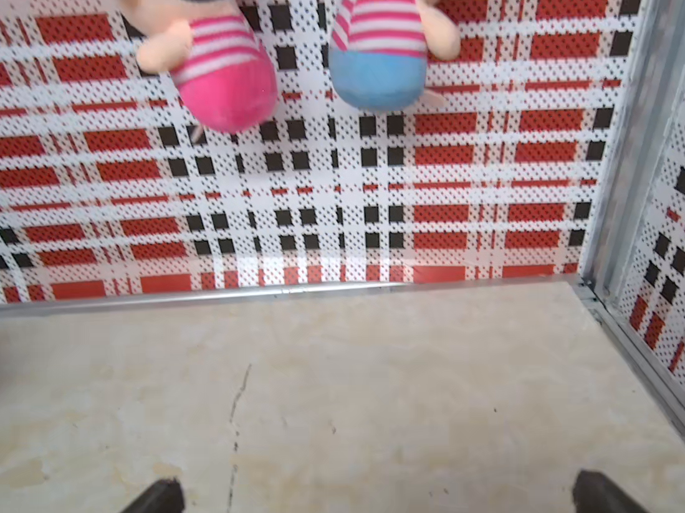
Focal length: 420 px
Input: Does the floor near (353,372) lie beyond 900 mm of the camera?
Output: no
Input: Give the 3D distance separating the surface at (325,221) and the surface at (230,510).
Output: approximately 326 mm
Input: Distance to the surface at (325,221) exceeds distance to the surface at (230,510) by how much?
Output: approximately 240 mm
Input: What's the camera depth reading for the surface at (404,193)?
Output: approximately 517 mm
